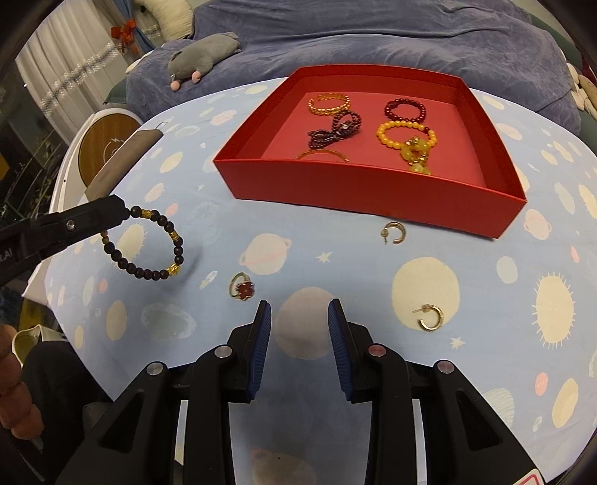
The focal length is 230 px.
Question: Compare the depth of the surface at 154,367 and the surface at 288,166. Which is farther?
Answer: the surface at 288,166

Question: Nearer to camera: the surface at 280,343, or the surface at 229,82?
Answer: the surface at 280,343

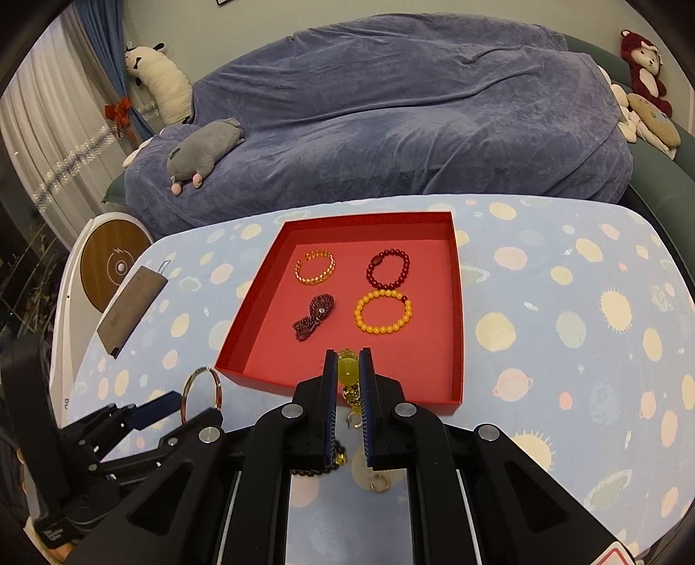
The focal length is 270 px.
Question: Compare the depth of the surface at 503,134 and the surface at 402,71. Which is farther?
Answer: the surface at 402,71

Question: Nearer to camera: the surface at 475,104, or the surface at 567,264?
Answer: the surface at 567,264

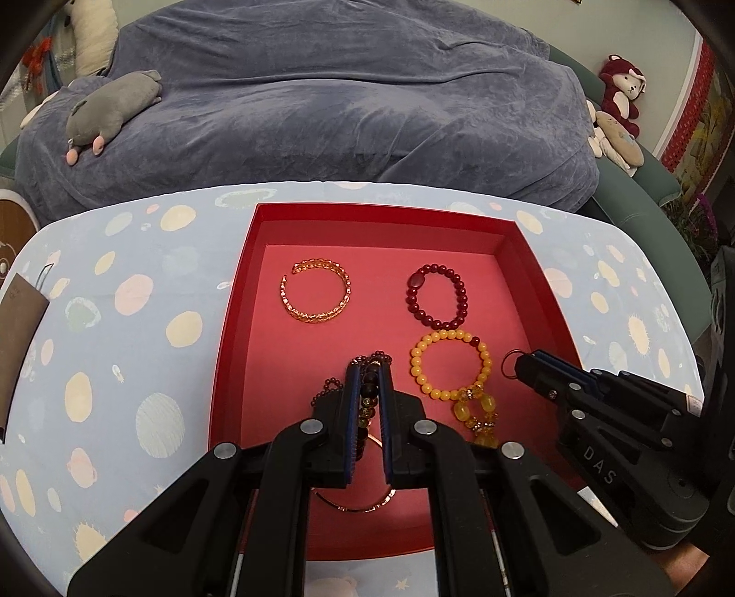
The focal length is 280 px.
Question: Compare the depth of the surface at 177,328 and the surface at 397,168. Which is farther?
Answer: the surface at 397,168

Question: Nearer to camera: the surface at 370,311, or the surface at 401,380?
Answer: the surface at 401,380

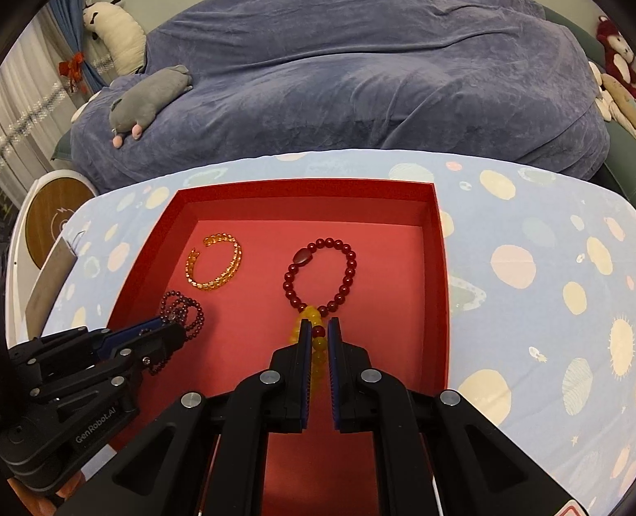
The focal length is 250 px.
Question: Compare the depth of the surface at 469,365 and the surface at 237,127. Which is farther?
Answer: the surface at 237,127

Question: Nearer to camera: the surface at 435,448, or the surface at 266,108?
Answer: the surface at 435,448

